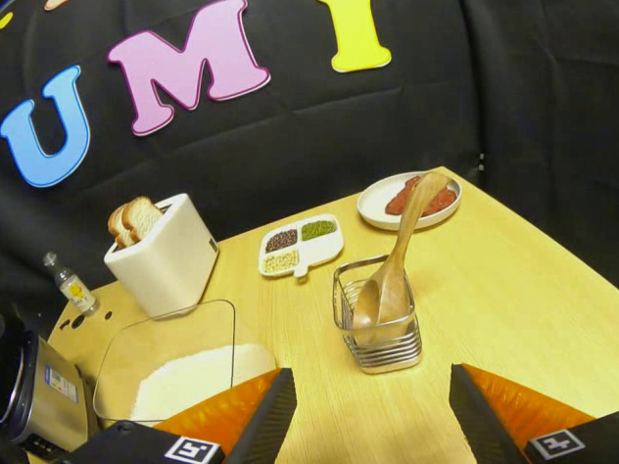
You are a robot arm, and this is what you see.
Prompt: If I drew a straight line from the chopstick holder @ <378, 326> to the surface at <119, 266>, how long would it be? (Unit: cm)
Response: About 43.3 centimetres.

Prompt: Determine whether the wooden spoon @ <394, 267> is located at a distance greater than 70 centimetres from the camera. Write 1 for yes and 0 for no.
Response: 0

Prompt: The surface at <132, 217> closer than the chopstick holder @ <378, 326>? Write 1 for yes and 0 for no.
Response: 0

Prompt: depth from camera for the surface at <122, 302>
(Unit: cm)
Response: Approximately 62.7 centimetres.

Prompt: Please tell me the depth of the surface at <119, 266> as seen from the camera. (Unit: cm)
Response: About 46.2 centimetres.

